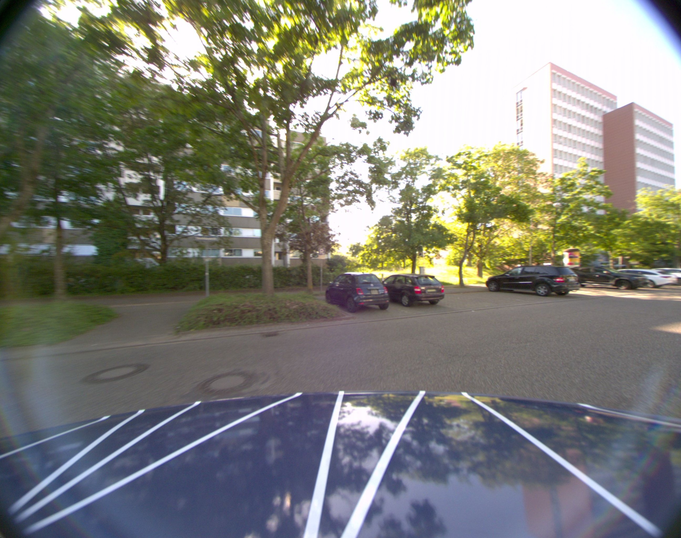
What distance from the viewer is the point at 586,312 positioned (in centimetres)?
929

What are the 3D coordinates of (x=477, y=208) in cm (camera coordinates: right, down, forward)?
(903, -419, 1591)

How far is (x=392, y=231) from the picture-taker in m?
19.7

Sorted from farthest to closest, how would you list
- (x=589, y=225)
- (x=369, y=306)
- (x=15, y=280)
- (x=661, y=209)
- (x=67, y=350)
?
(x=661, y=209) → (x=589, y=225) → (x=15, y=280) → (x=369, y=306) → (x=67, y=350)

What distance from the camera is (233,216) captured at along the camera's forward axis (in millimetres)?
33404

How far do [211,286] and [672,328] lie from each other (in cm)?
1954

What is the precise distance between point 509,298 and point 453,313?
6515 mm

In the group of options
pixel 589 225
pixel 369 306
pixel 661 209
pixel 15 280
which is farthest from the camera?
pixel 661 209

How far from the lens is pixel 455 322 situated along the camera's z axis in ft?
26.1

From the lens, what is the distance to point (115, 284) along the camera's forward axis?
45.1 ft

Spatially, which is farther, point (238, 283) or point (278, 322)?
point (238, 283)

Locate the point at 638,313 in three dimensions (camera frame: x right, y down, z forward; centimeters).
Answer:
(1090, 153, 880)

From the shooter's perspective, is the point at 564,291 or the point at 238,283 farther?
the point at 238,283

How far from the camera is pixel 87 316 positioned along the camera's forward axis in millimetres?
7349

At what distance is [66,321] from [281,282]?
1159 centimetres

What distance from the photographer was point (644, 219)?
23209 millimetres

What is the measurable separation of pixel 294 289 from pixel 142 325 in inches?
389

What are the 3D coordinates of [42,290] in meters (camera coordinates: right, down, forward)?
(-15.54, 0.99, 12.42)

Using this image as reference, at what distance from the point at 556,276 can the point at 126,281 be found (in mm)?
24275

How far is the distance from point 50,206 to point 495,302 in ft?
67.0

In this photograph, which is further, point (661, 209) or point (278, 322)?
point (661, 209)

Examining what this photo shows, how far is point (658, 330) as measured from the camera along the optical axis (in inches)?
246

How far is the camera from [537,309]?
10.2 metres
